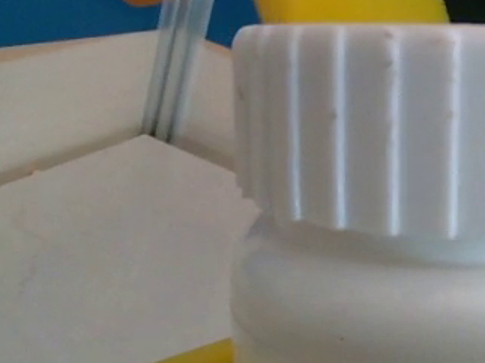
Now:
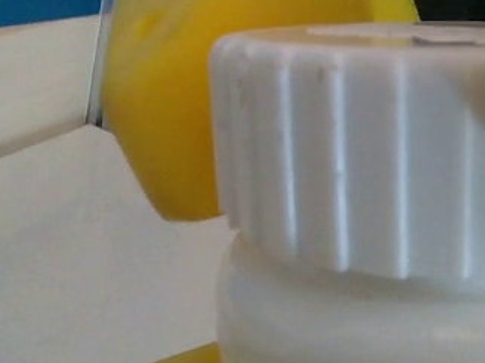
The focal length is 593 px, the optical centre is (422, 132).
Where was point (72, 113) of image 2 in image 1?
[130, 122]
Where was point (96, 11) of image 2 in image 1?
[155, 26]
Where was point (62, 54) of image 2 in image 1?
[123, 67]
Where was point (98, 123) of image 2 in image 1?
[152, 133]
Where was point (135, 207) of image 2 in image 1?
[188, 214]
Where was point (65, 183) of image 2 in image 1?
[122, 189]
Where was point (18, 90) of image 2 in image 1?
[82, 100]
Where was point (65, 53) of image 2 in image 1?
[125, 65]
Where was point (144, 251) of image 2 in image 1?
[196, 256]
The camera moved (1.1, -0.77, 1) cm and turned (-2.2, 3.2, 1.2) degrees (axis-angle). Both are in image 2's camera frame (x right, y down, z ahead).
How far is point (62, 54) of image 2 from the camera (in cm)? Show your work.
Match in image 1: (123, 67)
Lens distortion: too large to triangulate
Depth by eye ≈ 64.5 cm
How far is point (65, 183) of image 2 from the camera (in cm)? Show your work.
Match in image 1: (122, 189)
Lens distortion: too large to triangulate
Depth by eye ≈ 57.4 cm
